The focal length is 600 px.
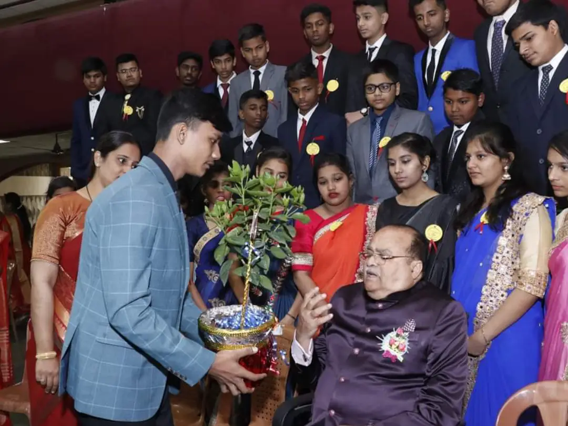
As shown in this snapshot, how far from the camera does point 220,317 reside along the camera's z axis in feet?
5.10

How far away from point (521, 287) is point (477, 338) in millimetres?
236

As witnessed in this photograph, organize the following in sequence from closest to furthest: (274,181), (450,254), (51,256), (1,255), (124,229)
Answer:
(124,229) < (274,181) < (51,256) < (450,254) < (1,255)

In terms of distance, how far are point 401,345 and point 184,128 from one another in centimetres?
87

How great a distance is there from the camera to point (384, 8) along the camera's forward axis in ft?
11.5

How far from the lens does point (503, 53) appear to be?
116 inches

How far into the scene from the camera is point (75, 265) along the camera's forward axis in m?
2.04

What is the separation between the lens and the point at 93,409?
138 centimetres

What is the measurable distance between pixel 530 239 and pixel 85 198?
1585 mm

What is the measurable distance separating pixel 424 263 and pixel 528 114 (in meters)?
1.12

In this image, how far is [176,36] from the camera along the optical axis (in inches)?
214

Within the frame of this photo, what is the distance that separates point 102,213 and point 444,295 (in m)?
1.02

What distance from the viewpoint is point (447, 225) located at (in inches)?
92.8

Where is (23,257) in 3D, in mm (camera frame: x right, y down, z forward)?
(-2785, 481, 6379)

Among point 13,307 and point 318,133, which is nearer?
point 318,133

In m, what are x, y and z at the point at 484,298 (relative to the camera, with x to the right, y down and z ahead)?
(0.72, 0.31, 2.15)

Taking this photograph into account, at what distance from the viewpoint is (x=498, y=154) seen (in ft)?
7.49

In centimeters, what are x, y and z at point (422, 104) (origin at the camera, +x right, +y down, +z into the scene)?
(75, -59, 325)

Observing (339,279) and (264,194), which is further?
(339,279)

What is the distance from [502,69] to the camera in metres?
2.89

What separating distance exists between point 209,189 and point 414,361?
1761 millimetres

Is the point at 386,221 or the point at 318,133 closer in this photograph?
the point at 386,221

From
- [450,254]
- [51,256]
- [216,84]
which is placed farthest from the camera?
[216,84]
